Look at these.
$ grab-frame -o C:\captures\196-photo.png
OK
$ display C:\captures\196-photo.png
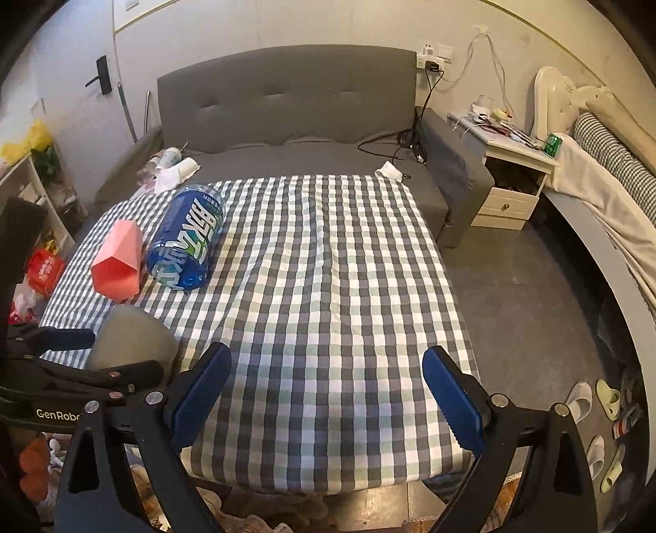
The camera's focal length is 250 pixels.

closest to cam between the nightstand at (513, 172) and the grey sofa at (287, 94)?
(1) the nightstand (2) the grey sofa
2

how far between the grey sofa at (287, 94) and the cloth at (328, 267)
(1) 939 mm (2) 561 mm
1

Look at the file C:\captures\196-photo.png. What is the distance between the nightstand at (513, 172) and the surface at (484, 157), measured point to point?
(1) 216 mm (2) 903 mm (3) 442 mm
3

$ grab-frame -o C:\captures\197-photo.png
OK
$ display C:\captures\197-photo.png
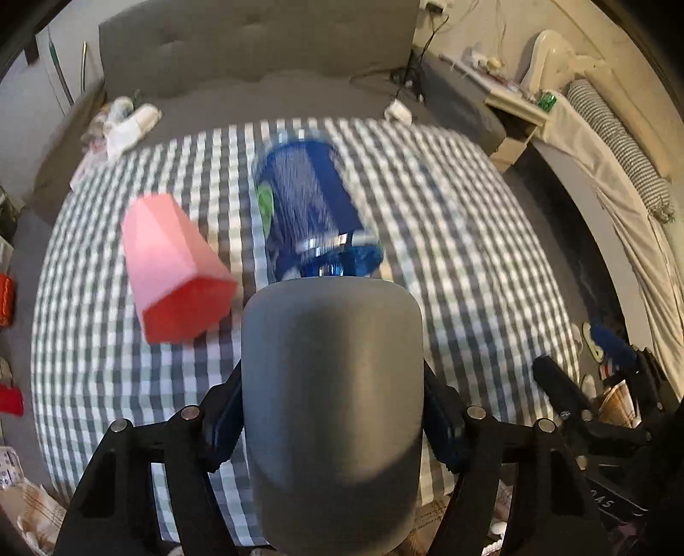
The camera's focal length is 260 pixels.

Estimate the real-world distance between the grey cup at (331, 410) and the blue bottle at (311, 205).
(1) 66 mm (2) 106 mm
2

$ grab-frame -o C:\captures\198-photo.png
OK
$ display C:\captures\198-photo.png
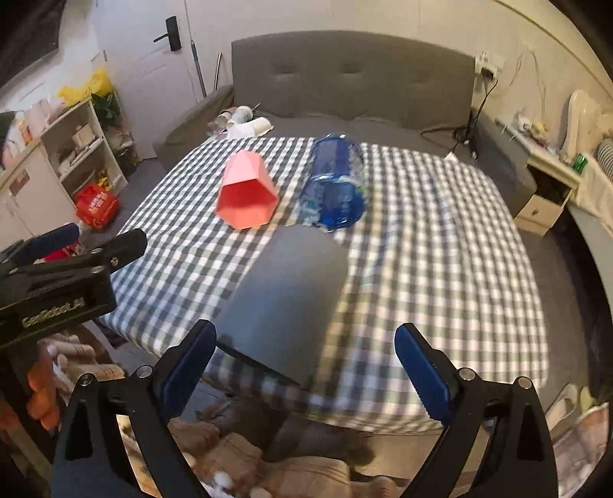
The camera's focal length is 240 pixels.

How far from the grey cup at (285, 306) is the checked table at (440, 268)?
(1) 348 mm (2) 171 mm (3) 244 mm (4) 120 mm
2

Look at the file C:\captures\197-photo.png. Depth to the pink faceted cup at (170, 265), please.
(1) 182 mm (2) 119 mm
2

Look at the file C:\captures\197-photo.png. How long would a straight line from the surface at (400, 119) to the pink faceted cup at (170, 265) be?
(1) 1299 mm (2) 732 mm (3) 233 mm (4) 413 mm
2

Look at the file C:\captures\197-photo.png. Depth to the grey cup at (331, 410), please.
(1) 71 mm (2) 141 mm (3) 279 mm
1

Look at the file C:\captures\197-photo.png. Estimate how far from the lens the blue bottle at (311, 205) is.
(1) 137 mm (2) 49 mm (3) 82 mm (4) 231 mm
1

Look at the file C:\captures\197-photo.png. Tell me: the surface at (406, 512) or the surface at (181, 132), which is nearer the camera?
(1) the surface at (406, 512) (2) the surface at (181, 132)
1

